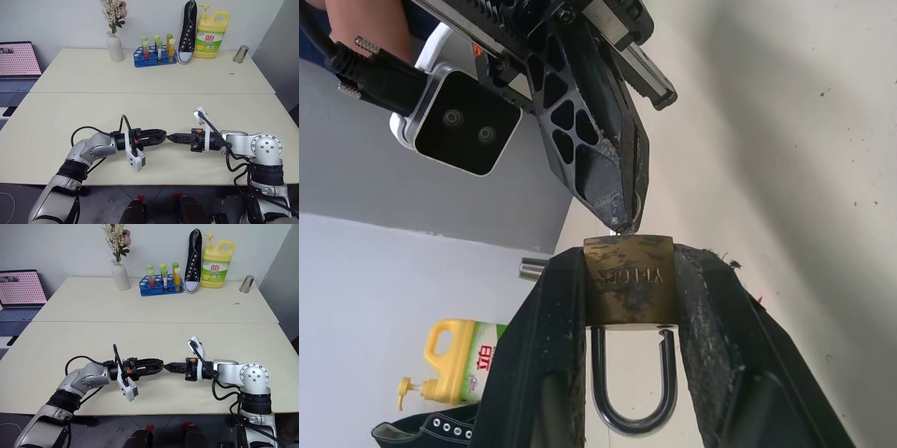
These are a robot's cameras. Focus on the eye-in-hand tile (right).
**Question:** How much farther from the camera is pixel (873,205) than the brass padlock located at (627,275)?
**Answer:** 3.4 cm

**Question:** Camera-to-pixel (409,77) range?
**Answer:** 14.6 cm

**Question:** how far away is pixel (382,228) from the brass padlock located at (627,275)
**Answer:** 100.0 cm

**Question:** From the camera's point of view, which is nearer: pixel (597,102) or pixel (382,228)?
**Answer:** pixel (597,102)

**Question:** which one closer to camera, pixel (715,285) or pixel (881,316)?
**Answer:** pixel (715,285)

